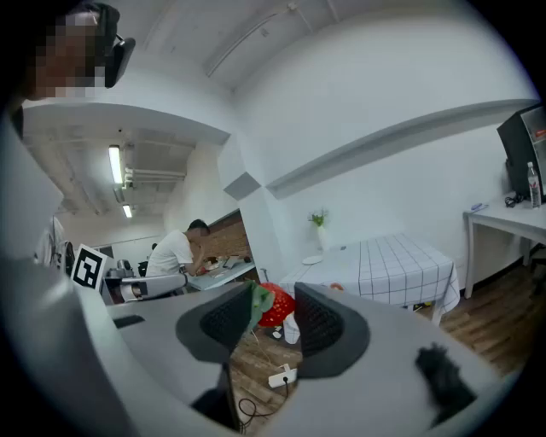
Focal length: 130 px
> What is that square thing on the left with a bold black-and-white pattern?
It looks like a printed square marker, the kind cameras use for tracking.
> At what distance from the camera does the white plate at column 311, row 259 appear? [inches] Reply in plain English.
The depth of the white plate at column 311, row 259 is 35.3 inches.
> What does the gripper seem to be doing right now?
It seems to be holding or picking up a red object with a green top between its two dark fingers.
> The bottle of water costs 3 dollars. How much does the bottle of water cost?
3 dollars
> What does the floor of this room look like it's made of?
The floor looks like brown wood or wood-effect planks.
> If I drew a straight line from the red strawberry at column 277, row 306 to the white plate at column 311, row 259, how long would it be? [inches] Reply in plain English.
The segment joining the red strawberry at column 277, row 306 and the white plate at column 311, row 259 has a length of 34.2 inches.
